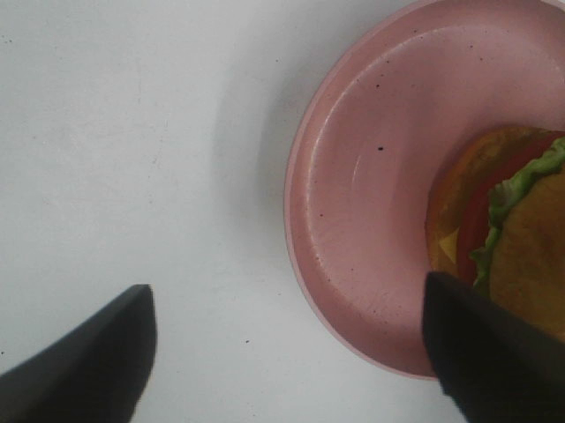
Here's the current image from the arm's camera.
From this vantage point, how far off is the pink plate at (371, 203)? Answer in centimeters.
23.6
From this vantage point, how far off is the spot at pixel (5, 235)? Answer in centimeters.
20.1
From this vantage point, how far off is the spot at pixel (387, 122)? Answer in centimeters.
22.8
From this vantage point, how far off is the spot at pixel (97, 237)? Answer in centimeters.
20.8
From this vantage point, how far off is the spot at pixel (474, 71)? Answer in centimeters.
22.9
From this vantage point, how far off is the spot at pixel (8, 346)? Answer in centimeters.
21.2
